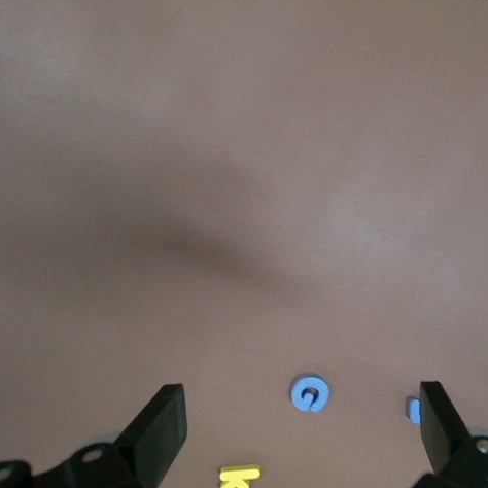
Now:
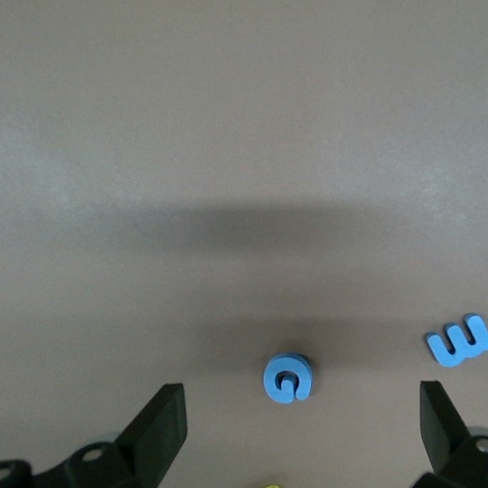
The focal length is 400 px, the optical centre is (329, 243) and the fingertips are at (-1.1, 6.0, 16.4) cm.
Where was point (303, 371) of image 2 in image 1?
[325, 391]
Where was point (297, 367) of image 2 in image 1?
[322, 387]
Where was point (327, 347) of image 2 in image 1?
[346, 378]
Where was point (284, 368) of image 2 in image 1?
[312, 385]
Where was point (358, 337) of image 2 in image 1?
[370, 377]
